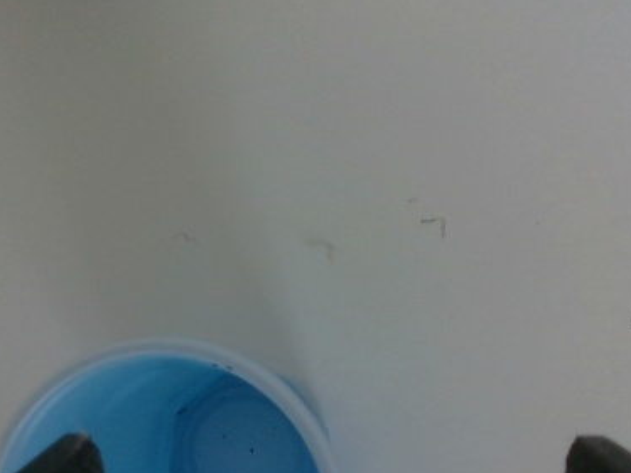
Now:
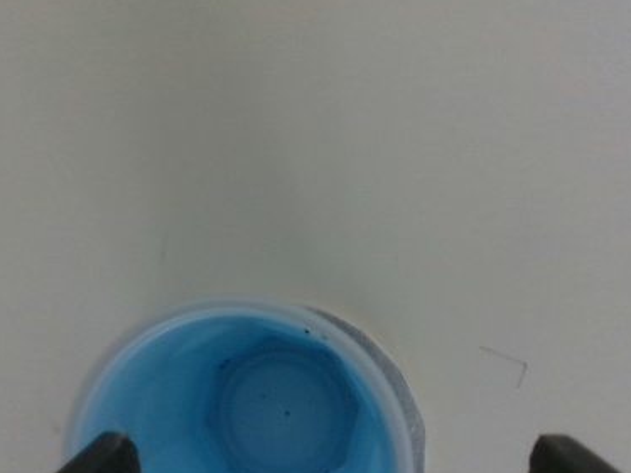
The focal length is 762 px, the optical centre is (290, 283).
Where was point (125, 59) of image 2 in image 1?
out of view
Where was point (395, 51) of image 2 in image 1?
out of view
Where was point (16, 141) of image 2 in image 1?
out of view
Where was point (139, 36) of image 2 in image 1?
out of view
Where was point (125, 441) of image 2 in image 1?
on the gripper
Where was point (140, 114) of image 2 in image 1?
out of view
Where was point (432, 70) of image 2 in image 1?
out of view
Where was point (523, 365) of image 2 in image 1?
out of view
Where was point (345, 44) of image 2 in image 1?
out of view
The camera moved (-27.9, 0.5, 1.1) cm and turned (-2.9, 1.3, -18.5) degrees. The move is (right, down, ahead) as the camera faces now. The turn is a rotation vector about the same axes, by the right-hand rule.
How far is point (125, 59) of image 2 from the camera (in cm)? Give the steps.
Match in image 1: out of view, so can't triangulate
Depth by eye ≈ 23.4 cm
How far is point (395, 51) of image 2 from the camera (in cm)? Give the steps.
Match in image 1: out of view, so can't triangulate
Depth by eye ≈ 22.2 cm
